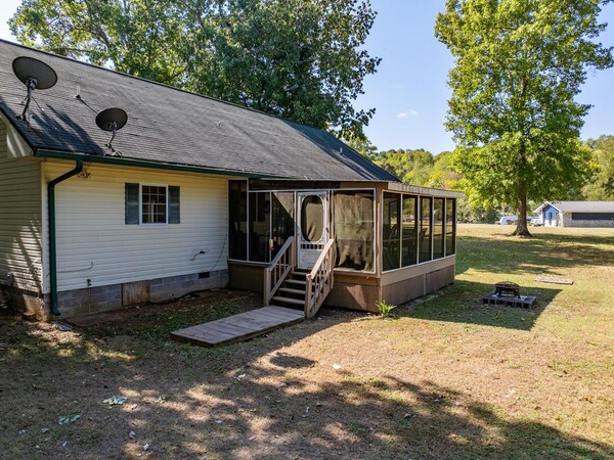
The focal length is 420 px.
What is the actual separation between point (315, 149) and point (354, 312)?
8333 millimetres

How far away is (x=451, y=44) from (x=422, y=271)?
2317cm

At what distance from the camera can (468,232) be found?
114ft

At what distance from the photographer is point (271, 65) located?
21378 mm

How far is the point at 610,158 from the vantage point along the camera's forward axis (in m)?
60.2

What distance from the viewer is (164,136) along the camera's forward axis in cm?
935

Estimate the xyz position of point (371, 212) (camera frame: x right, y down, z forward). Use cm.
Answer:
(127, -35, 828)

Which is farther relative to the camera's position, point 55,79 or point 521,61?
point 521,61

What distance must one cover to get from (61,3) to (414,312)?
2473 centimetres

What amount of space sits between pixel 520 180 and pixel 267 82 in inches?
620

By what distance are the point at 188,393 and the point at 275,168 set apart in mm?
7368

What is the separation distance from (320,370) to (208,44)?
21370mm

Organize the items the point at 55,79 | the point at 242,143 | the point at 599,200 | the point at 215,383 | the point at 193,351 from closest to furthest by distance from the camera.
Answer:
the point at 215,383 → the point at 193,351 → the point at 55,79 → the point at 242,143 → the point at 599,200

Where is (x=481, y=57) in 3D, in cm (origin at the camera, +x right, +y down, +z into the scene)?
(1026, -1014, 2511)

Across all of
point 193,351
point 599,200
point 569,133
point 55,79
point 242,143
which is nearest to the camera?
point 193,351

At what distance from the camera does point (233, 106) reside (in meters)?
15.2

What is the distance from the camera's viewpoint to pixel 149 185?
8682 mm

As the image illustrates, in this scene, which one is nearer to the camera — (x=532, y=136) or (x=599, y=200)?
(x=532, y=136)

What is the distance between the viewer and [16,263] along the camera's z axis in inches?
298

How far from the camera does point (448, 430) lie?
3821mm

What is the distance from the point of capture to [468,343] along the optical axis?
21.2ft

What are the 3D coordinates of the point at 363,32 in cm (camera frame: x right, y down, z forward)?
(324, -1133, 2431)
